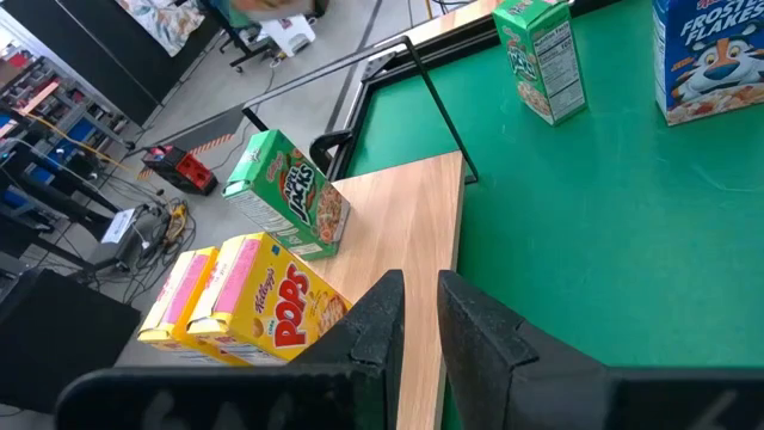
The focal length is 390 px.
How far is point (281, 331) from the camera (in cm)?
26.6
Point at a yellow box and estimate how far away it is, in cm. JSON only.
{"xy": [162, 333], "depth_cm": 25.7}
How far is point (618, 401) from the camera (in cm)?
3.6
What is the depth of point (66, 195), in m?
3.163
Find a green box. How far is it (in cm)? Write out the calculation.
Location: (279, 190)
Opposite edges: (242, 156), (340, 238)
Apparent size = sqrt((340 - 242)^2 + (238 - 156)^2) = 128 px
Physical size: about 12.7 cm
Depth = focal length * physical size / apparent size = 390 * 12.7 / 128 = 38.7 cm
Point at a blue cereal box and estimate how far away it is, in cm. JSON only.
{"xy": [709, 30], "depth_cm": 28.1}
